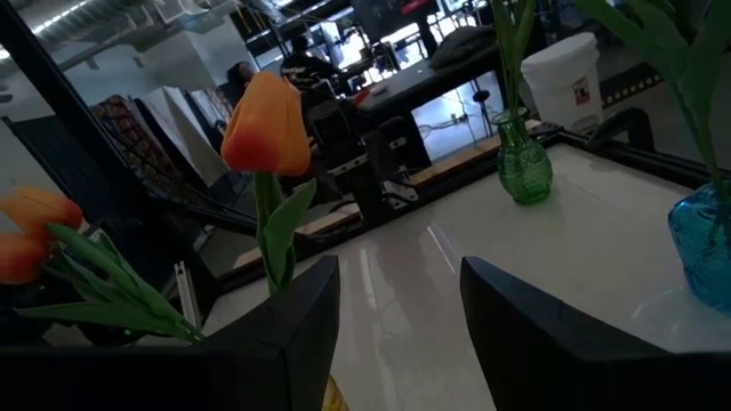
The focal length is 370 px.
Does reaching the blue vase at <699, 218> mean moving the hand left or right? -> It's right for the blue vase at <699, 218>.
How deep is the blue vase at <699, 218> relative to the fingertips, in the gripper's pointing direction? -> Approximately 16.5cm.
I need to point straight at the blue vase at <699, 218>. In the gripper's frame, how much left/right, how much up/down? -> It's 24.3cm right and 5.2cm down.
